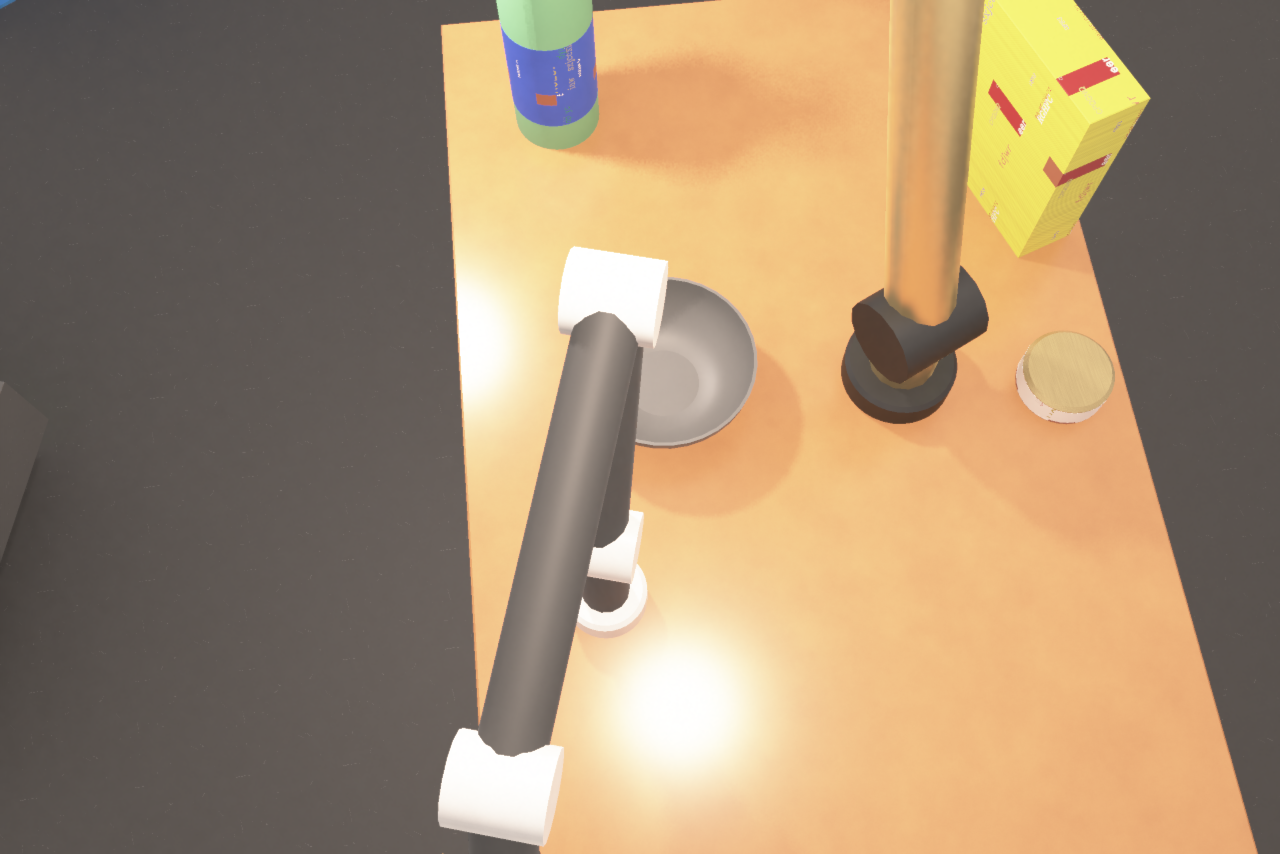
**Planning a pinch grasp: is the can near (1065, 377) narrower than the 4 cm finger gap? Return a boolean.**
false

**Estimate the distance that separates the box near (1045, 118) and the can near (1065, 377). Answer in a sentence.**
It's about 23.6 cm.

